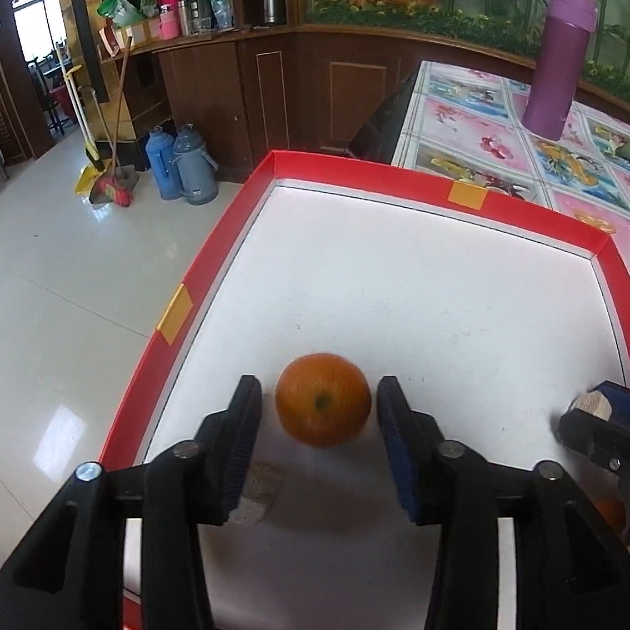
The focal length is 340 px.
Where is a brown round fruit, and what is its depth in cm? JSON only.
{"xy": [324, 399], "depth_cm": 10.0}
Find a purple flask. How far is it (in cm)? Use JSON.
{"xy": [561, 48], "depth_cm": 25.4}
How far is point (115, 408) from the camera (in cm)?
91.9
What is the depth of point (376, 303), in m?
0.172
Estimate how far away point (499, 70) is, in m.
0.912
